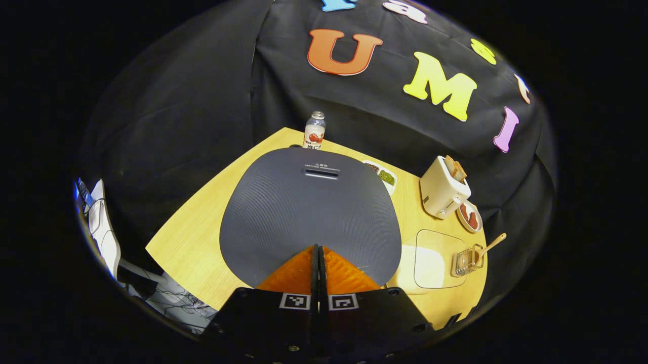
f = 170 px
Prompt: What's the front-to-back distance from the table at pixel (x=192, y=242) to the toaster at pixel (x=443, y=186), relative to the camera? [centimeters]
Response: 15.4

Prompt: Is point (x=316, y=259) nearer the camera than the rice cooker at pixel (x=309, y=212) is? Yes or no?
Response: Yes.

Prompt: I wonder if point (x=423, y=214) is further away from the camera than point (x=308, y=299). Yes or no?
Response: Yes.

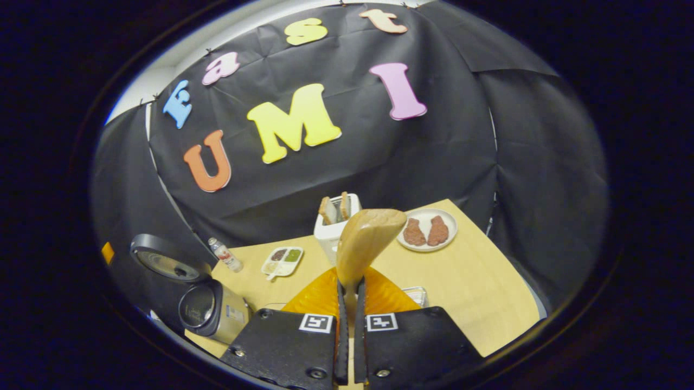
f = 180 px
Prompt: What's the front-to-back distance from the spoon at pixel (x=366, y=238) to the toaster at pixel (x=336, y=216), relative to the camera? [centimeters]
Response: 43.1

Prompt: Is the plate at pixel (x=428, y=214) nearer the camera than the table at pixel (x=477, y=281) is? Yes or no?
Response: No.

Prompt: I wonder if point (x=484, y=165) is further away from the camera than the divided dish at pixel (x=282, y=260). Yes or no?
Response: Yes.

